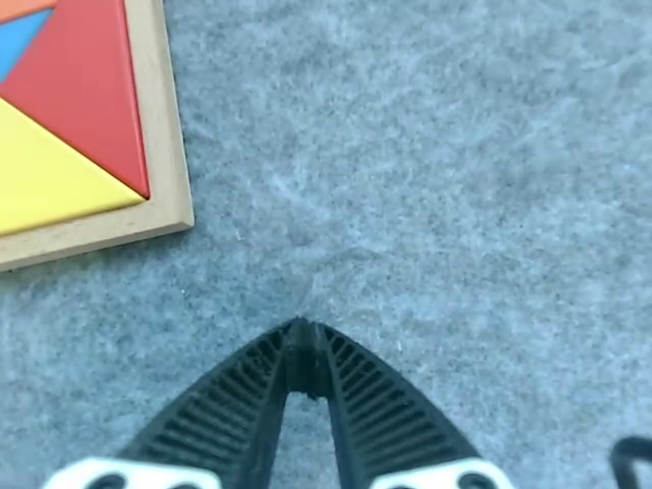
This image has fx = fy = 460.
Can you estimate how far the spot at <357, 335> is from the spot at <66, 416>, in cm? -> 9.3
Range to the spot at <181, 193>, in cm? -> 14.1
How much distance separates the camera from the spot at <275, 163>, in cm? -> 14.4
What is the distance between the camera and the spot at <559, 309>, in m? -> 0.128
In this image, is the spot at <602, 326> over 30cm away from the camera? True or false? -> false
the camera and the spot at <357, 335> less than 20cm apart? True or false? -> true
